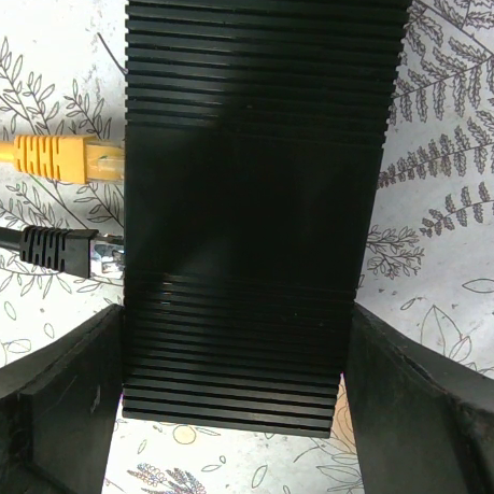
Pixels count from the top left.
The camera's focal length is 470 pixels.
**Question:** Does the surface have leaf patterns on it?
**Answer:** Yes, it is printed with drawings of leaves and ferns.

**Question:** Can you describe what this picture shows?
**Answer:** A ridged black object sits between dark gripper fingers, with two cable connectors beside it on a white surface printed with plant drawings.

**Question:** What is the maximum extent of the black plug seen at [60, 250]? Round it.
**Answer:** 0.02 m.

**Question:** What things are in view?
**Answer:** A ridged black object, a yellow cable plug, a black cable plug, gripper fingers and a plant-patterned surface.

